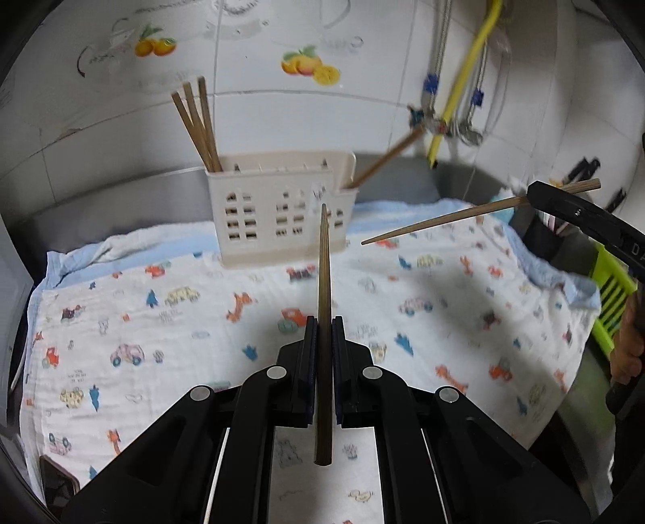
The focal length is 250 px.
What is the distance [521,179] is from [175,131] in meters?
0.744

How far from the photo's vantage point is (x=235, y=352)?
0.241 m

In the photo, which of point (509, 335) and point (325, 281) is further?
point (509, 335)

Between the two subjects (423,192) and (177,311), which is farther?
(423,192)

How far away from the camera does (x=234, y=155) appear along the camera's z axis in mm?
282

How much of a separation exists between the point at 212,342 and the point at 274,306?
88 millimetres

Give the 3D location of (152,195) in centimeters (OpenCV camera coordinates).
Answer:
(-26.7, -10.0, 30.5)

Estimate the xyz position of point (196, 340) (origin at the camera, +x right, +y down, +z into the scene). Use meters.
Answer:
(-0.144, 0.089, 0.242)

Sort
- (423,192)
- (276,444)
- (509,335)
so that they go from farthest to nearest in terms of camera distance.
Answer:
1. (423,192)
2. (509,335)
3. (276,444)

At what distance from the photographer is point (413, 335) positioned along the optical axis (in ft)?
0.934

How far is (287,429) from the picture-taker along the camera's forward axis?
0.189 m

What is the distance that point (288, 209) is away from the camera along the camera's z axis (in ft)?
0.976

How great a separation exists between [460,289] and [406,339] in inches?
5.90

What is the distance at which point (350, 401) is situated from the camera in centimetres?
7.0

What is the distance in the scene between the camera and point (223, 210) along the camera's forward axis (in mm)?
272

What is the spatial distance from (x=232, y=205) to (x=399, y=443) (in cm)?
27.8

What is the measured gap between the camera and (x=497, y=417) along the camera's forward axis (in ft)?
0.648

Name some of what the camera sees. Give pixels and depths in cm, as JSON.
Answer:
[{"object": "printed cloth", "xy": [181, 323], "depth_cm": 25.3}, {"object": "cream utensil holder", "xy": [278, 214], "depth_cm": 29.7}]
